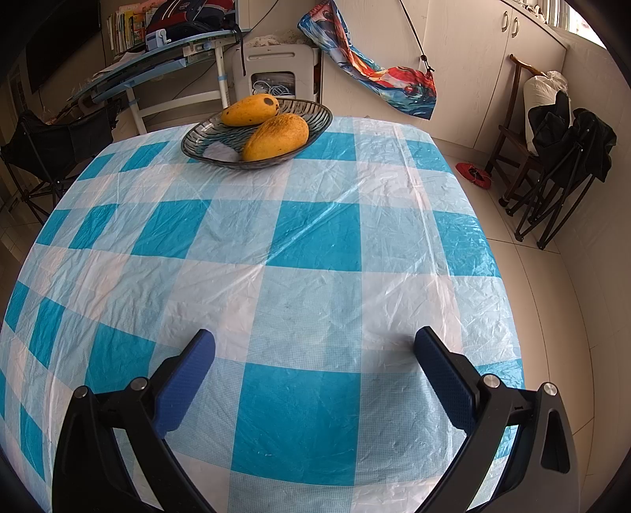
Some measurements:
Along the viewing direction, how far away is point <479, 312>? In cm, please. 11.3
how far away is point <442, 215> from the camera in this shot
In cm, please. 15.5
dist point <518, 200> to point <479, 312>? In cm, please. 111.5
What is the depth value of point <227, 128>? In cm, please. 22.7
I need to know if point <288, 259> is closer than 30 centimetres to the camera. Yes.
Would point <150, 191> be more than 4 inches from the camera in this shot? Yes.
